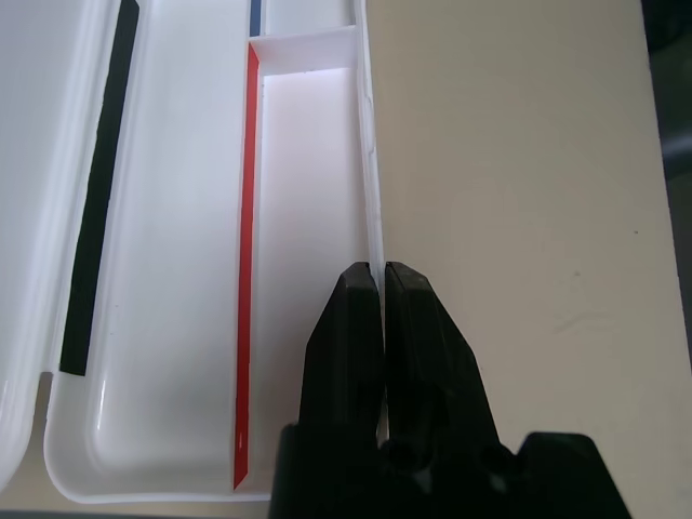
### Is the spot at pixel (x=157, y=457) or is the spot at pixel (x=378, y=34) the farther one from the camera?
the spot at pixel (x=378, y=34)

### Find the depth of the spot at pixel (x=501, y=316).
13.2 centimeters

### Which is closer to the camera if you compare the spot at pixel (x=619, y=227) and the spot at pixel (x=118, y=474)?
the spot at pixel (x=118, y=474)

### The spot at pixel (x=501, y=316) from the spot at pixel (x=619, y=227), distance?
5.0 centimeters

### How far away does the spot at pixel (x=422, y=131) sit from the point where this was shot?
15.3 centimeters

